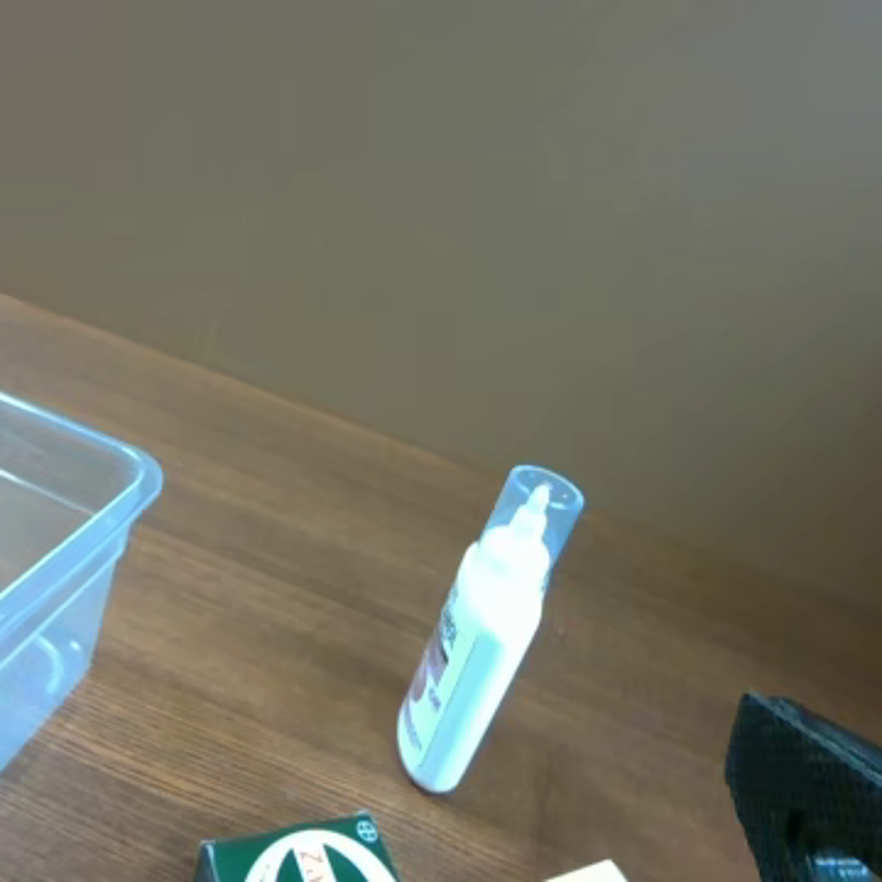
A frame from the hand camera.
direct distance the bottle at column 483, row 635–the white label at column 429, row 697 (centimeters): 4.5
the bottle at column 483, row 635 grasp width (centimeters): 3.6
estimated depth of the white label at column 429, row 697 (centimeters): 32.4
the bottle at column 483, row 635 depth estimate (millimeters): 297
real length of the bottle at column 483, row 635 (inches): 5.6
